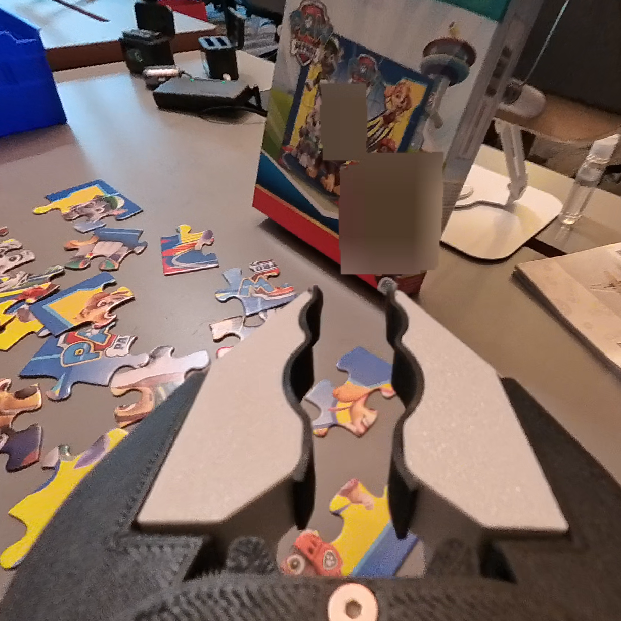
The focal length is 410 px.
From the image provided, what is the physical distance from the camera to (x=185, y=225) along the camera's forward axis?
16.09 inches

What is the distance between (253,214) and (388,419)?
0.26m

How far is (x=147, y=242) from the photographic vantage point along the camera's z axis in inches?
15.37

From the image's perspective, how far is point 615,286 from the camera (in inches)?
12.55

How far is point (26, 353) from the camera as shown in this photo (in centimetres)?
30.0

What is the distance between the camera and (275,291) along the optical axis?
0.34 m

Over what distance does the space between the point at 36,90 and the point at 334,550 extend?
62.4 cm

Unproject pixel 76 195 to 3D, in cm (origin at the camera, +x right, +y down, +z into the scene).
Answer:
(-23.4, -11.5, 45.2)

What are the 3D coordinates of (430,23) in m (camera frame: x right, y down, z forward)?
(0.073, -0.171, 0.245)

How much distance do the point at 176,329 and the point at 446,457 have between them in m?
0.27

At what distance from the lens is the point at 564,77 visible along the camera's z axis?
0.805 feet

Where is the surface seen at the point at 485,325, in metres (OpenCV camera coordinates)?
(0.136, 0.012, 0.300)

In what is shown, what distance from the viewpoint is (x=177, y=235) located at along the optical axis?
0.40 meters

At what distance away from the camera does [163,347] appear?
0.30 m

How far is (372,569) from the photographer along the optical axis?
7.38 inches
